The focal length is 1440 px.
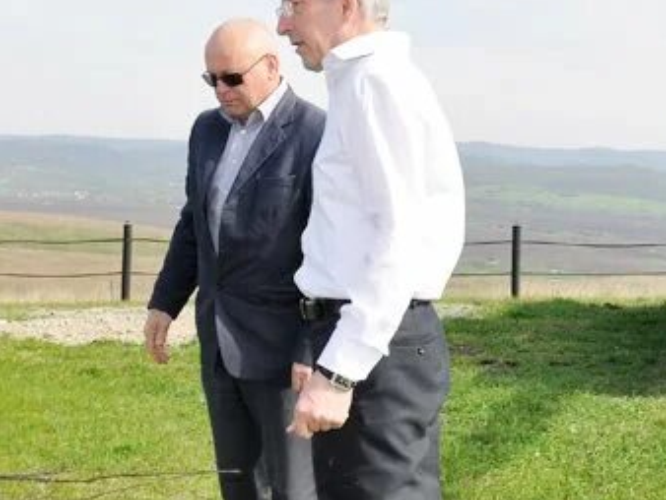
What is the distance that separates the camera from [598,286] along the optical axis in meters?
19.5

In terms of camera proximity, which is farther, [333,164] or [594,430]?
[594,430]

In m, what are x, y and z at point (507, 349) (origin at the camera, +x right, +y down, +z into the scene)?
(1.45, 0.83, 11.92)

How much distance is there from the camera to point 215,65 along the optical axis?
4509 millimetres

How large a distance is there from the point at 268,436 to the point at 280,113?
1015 millimetres

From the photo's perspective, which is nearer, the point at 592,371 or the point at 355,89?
the point at 355,89

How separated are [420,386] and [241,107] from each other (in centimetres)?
158

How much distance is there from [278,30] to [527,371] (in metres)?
7.72

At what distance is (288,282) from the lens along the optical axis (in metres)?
4.49

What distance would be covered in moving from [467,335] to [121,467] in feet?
18.3

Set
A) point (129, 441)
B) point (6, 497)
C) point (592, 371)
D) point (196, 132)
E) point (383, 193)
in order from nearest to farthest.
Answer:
point (383, 193)
point (196, 132)
point (6, 497)
point (129, 441)
point (592, 371)

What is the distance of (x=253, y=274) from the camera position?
14.7ft

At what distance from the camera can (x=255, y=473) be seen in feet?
15.8

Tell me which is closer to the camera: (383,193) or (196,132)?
(383,193)

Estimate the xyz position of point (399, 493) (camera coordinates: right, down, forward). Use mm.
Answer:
(148, 545, 3225)

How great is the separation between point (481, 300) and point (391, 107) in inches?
525

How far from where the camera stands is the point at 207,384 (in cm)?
475

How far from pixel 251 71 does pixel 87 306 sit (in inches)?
494

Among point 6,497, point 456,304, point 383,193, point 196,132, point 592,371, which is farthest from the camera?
point 456,304

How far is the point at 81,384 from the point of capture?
33.6 ft

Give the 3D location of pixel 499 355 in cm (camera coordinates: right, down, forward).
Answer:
(134, 85, 1161)

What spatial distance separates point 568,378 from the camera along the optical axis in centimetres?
1028

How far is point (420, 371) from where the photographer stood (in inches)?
127
